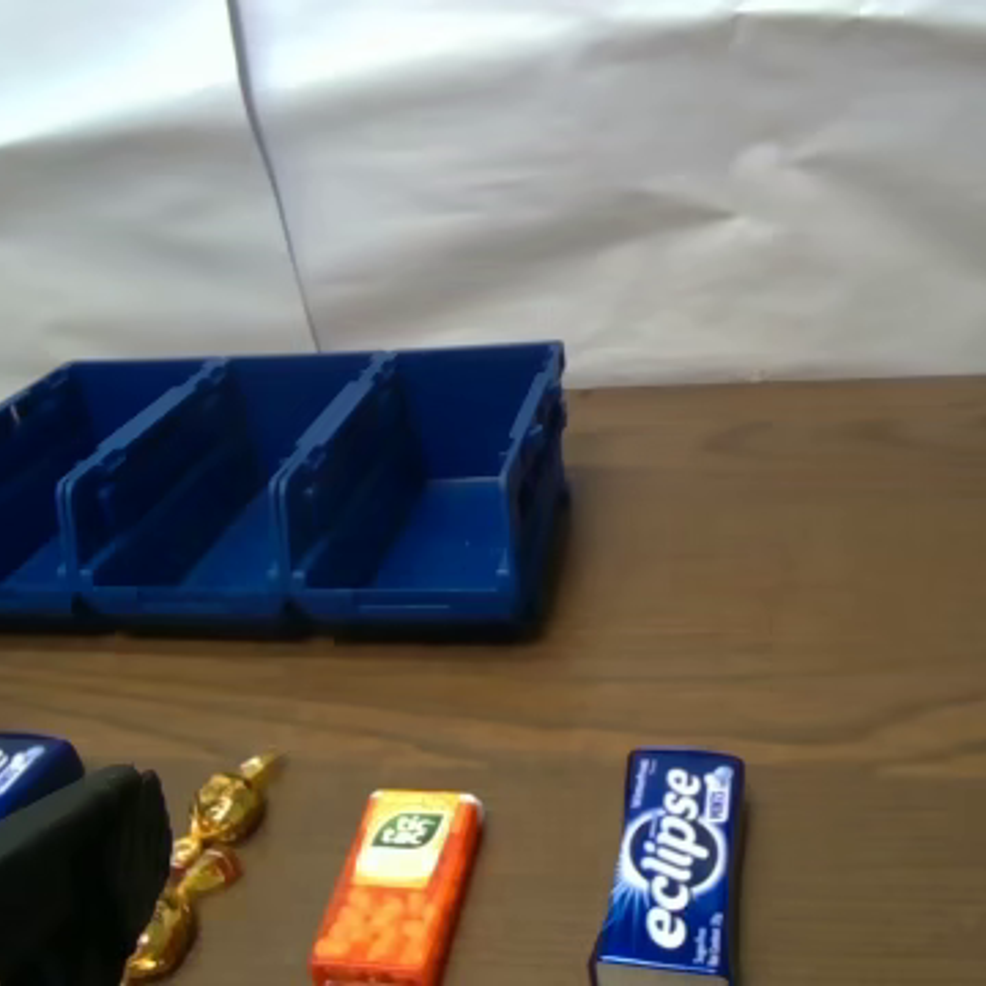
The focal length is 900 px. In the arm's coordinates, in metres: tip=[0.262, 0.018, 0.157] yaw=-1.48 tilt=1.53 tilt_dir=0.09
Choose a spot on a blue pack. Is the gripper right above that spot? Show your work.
Blue pack: at (666, 940)
Going straight down, the gripper lands: below the picture
Error right in the picture ~ 0.004 m
Error up in the picture ~ 0.077 m
Picture right, in the arm's axes = (cos(yaw), sin(yaw)) = (cos(-1.48), sin(-1.48)) = (0.091, -0.996)
Picture up, in the arm's axes = (-sin(yaw), cos(yaw)) = (0.996, 0.091)
Move = error right * picture right + error up * picture up = 0.004 * (0.091, -0.996) + 0.077 * (0.996, 0.091) = (0.077, 0.003) m
New position = tip + move = (0.262, 0.018) + (0.077, 0.003) = (0.339, 0.021) m
Length of the move = sqrt(0.077**2 + 0.003**2) = 0.077 m
Lined up (within 0.02 m)? 0.077 >= 0.02, so no
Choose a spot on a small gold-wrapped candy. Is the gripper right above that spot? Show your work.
Small gold-wrapped candy: at (228, 803)
Going straight down, the gripper lands: below the picture
Error right in the picture ~ -0.146 m
Error up in the picture ~ 0.142 m
Picture right, in the arm's axes = (cos(yaw), sin(yaw)) = (cos(-1.48), sin(-1.48)) = (0.091, -0.996)
Picture up, in the arm's axes = (-sin(yaw), cos(yaw)) = (0.996, 0.091)
Move = error right * picture right + error up * picture up = -0.146 * (0.091, -0.996) + 0.142 * (0.996, 0.091) = (0.128, 0.158) m
New position = tip + move = (0.262, 0.018) + (0.128, 0.158) = (0.390, 0.176) m
Length of the move = sqrt(0.128**2 + 0.158**2) = 0.203 m
Lined up (within 0.02 m)? 0.203 >= 0.02, so no
